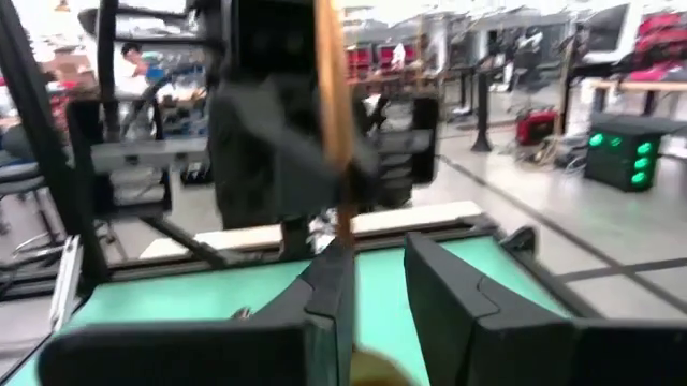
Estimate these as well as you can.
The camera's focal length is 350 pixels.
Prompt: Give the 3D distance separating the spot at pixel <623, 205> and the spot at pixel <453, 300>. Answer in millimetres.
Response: 3366

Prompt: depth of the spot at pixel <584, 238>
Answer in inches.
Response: 89.2

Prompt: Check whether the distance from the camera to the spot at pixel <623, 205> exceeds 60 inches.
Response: Yep

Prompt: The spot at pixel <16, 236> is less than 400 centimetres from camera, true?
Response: Yep

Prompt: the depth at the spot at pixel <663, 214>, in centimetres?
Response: 245.6

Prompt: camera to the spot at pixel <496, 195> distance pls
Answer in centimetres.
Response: 308.3

